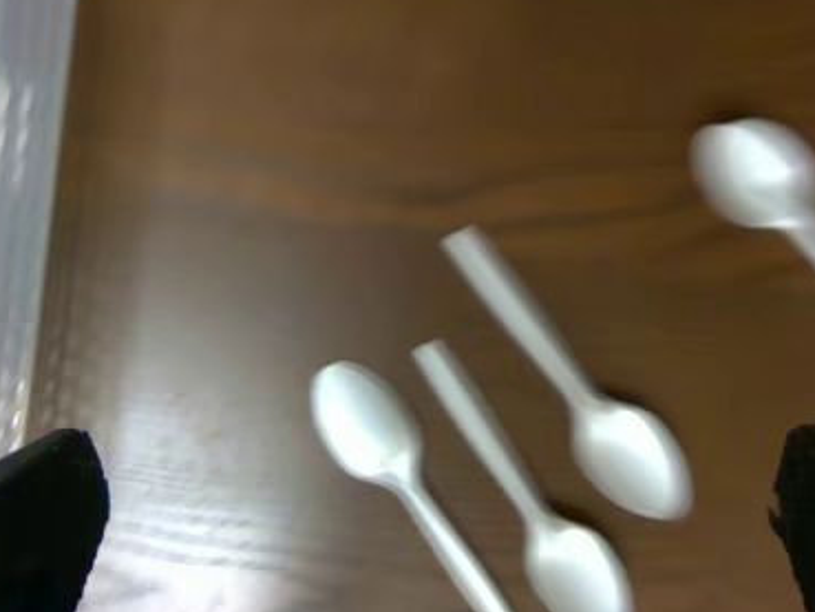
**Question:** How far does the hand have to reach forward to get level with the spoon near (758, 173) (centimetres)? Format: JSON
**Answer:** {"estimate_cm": 25.7}

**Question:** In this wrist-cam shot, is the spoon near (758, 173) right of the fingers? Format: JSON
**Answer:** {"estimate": true}

